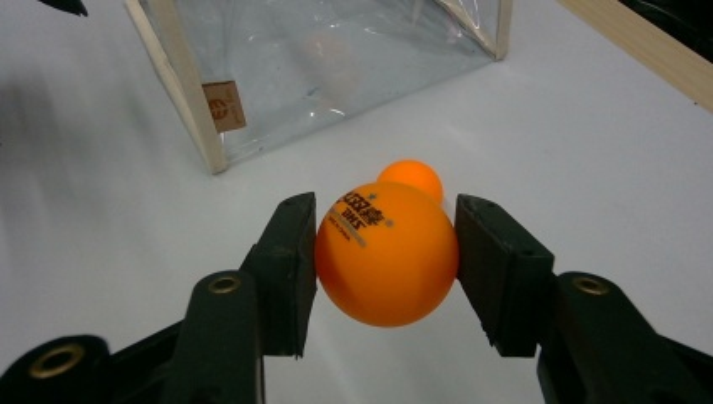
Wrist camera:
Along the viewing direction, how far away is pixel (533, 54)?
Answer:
30.9 centimetres
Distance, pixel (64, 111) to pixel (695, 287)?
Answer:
42.3 centimetres
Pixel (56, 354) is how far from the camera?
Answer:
5.5 centimetres
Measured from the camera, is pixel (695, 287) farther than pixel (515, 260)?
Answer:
Yep
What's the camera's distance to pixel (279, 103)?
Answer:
26.9 centimetres
